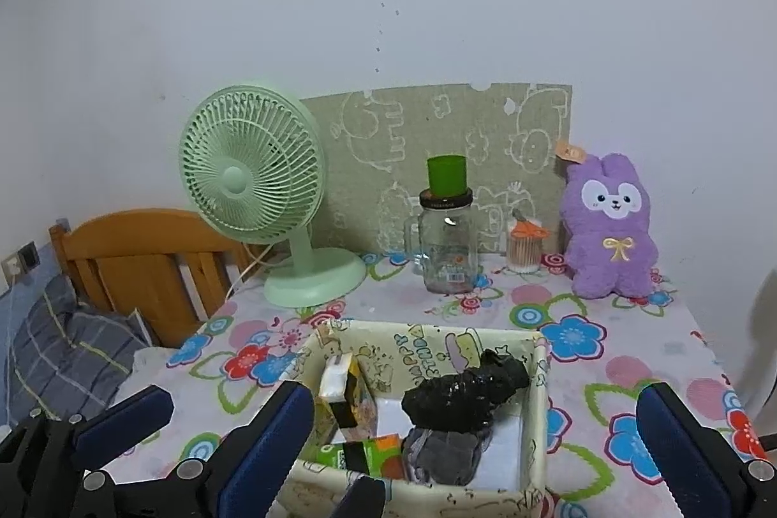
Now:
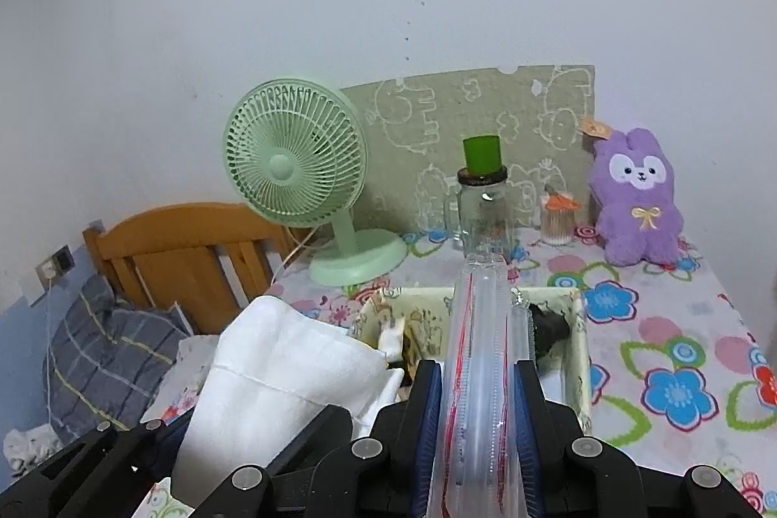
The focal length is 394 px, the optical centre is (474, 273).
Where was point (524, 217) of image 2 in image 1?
[490, 241]
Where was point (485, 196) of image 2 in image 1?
[448, 220]
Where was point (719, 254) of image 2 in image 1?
[694, 286]
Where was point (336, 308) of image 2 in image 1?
[287, 331]
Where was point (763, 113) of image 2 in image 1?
[746, 142]
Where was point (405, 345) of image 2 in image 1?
[349, 384]
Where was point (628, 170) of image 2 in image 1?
[601, 198]
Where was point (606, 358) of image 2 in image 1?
[569, 401]
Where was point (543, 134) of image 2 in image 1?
[514, 156]
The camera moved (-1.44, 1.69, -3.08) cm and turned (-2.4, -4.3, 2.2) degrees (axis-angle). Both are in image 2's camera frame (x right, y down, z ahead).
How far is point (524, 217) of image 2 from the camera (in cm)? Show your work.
Same point in image 1: (490, 241)
Lens distortion: small
With the camera's turn undone = (490, 241) rotated by (2.4, 4.3, -2.2) degrees = (518, 223)
Shift in x = 518 - 524 = -6 px, too small to triangulate
Depth by eye ≈ 69.6 cm
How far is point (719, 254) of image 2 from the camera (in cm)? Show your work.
Same point in image 1: (694, 286)
Lens distortion: too large to triangulate
Depth by eye ≈ 67.5 cm
